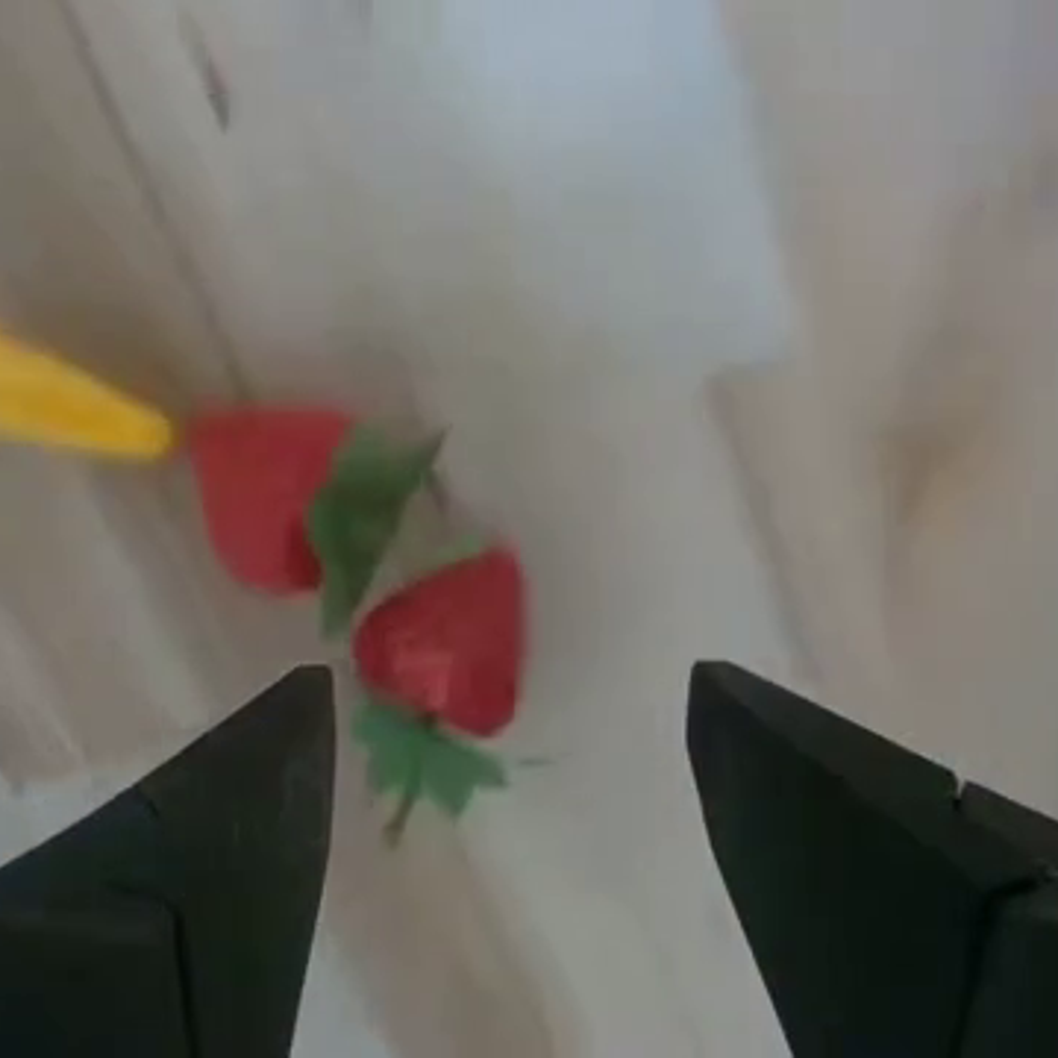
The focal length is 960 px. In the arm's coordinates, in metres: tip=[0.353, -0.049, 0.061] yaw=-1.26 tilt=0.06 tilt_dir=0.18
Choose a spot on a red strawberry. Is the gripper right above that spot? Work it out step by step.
Red strawberry: pixel (442, 633)
Where the gripper would land: (475, 519)
Error right in the picture ≈ -0.007 m
Error up in the picture ≈ -0.011 m
Picture right, in the arm's axes = (cos(yaw), sin(yaw)) = (cos(-1.26), sin(-1.26)) = (0.306, -0.952)
Picture up, in the arm's axes = (-sin(yaw), cos(yaw)) = (0.952, 0.306)
Move = error right × picture right + error up × picture up = -0.007 × (0.306, -0.952) + (-0.011) × (0.952, 0.306) = (-0.013, 0.003) m
Target = tip + move = (0.353, -0.049) + (-0.013, 0.003) = (0.340, -0.046) m
Length of the move = √((-0.013)² + 0.003²) = 0.013 m
Lined up (within 0.02 m)? 0.013 < 0.02, so yes
